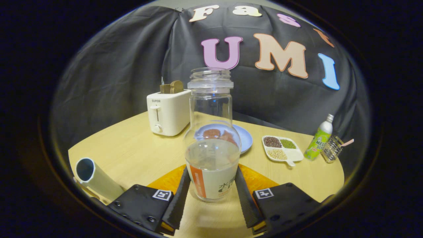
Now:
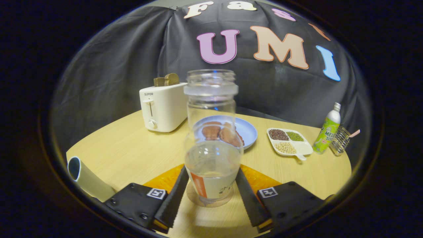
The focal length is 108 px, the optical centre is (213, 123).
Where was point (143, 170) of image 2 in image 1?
[149, 170]
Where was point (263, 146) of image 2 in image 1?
[257, 152]
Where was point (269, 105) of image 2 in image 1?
[267, 113]
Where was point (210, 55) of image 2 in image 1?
[213, 62]
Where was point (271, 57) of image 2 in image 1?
[272, 66]
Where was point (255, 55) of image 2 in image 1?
[256, 63]
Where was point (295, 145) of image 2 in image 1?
[286, 152]
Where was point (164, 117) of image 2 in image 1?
[169, 122]
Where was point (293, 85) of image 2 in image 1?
[292, 94]
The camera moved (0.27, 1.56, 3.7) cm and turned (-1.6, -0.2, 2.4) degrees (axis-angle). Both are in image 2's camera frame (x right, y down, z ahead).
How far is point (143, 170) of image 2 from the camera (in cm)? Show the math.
Match in image 1: (149, 170)
Lens distortion: too large to triangulate
Depth ≈ 18.5 cm
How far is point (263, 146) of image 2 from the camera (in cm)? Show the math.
Match in image 1: (257, 152)
Lens distortion: too large to triangulate
Depth ≈ 27.4 cm
